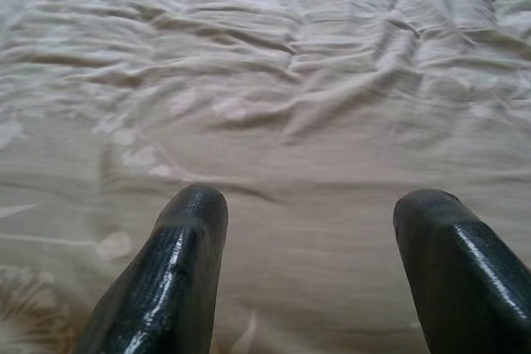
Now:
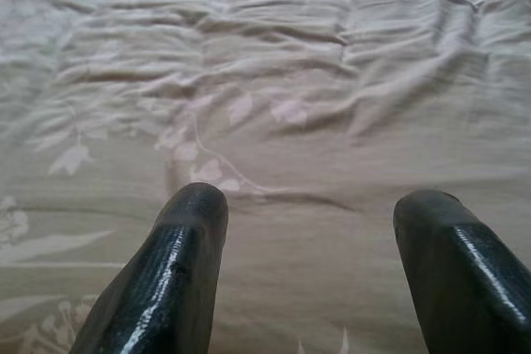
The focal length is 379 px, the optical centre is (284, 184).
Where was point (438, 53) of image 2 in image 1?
[376, 69]
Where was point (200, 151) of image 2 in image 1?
[137, 137]
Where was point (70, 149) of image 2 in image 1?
[3, 125]
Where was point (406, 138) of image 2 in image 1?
[336, 141]
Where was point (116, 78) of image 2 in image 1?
[62, 62]
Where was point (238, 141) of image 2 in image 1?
[175, 131]
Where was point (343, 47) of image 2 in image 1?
[291, 55]
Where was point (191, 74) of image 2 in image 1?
[139, 65]
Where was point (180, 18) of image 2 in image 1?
[137, 12]
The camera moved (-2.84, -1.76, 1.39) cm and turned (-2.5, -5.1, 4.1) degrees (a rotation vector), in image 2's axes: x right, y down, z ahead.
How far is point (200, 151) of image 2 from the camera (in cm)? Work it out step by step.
Same point in image 1: (137, 137)
Lens distortion: small
Without the rotation = (137, 137) rotated by (2.5, 5.1, -4.1) degrees = (170, 131)
Disparity in x = 170 - 200 = -30 px
Pixels from centre = 170 - 284 = -114 px
Depth = (focal length * move right - pixels from centre * move ahead) / disparity = (379 * (-2.84) - (-114) * 1.39) / (-30) = (-1076.36 - (-158.46)) / (-30) = -917.9 / (-30) = 30.6 cm
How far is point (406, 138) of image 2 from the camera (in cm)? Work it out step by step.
Same point in image 1: (336, 141)
Lens distortion: small
Without the rotation = (336, 141) rotated by (2.5, 5.1, -4.1) degrees = (367, 118)
Disparity in x = 367 - 406 = -39 px
Pixels from centre = 367 - 284 = 83 px
Depth = (focal length * move right - pixels from centre * move ahead) / disparity = (379 * (-2.84) - 83 * 1.39) / (-39) = (-1076.36 - 115.37) / (-39) = -1191.73 / (-39) = 30.6 cm
